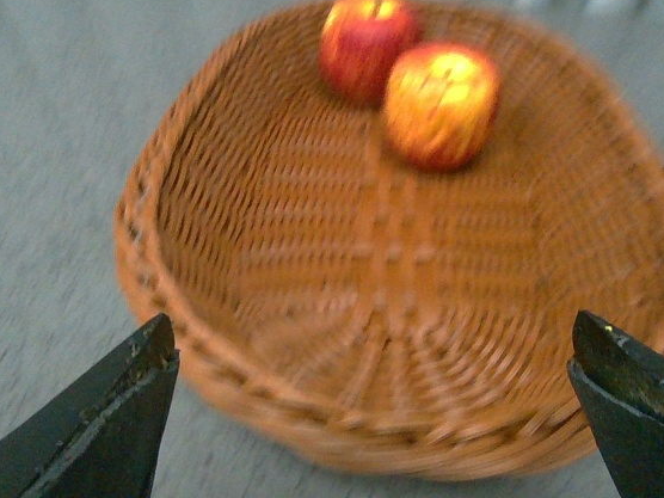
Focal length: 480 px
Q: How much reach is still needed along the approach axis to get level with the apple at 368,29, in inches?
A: 9.9 inches
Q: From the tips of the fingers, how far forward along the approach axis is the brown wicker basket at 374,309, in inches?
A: 4.1 inches
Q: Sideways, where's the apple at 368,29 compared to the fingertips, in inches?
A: right: 0.9 inches
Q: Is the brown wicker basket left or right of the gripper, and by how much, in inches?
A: right: 0.7 inches
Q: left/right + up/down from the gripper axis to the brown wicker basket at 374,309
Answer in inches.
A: right: 0.7 inches, down: 3.5 inches
